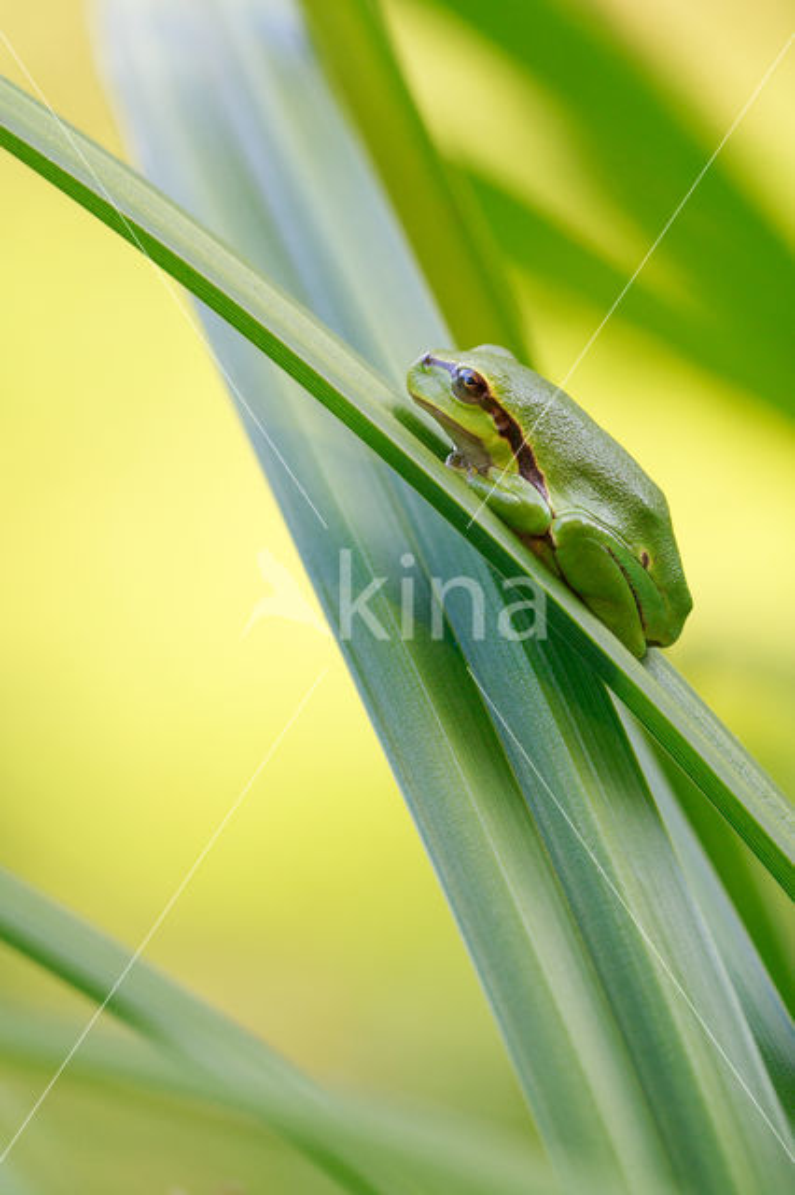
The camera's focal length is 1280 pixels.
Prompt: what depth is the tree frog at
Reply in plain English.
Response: Roughly 134 mm.

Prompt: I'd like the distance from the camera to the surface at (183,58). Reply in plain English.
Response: Roughly 137 mm from the viewpoint.

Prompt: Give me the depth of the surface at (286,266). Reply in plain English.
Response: It's roughly 129 mm from the lens.

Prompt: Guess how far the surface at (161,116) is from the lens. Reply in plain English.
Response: Estimated at 133 mm.

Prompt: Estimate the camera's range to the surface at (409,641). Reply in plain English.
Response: It's 106 mm away.

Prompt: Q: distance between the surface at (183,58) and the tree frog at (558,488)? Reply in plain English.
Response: About 61 mm, straight-line.

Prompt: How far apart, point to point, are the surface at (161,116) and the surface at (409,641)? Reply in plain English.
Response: They're about 65 mm apart.

